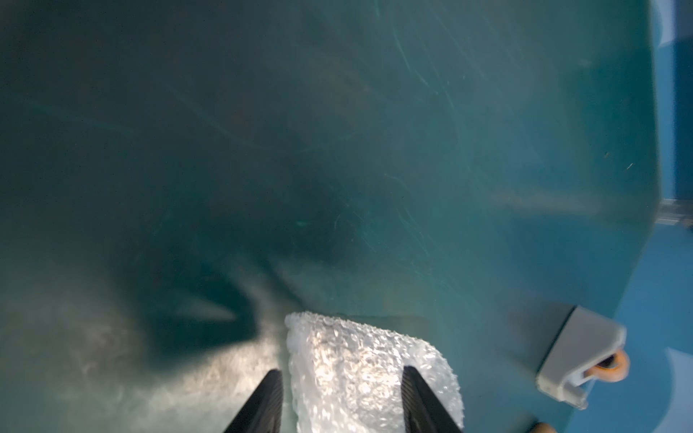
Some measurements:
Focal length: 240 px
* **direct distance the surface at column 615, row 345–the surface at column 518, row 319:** 0.165 meters
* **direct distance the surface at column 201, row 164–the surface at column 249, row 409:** 0.071 meters
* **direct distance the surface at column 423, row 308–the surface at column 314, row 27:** 0.152 meters
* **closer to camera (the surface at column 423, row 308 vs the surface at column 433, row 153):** the surface at column 433, row 153
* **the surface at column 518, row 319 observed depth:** 0.239 meters
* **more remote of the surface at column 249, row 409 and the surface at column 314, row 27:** the surface at column 314, row 27
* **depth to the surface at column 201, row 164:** 0.081 meters
